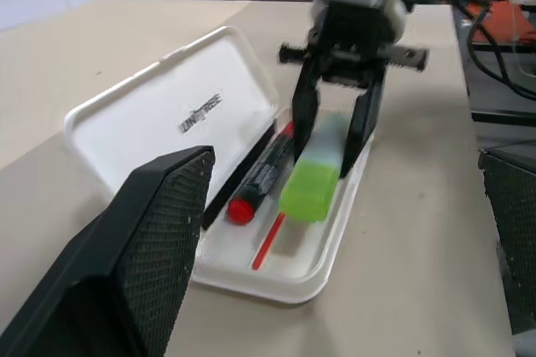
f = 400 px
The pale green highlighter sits 22.5 cm from the camera.
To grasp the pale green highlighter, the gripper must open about 2.7 cm.
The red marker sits 26.8 cm from the camera.
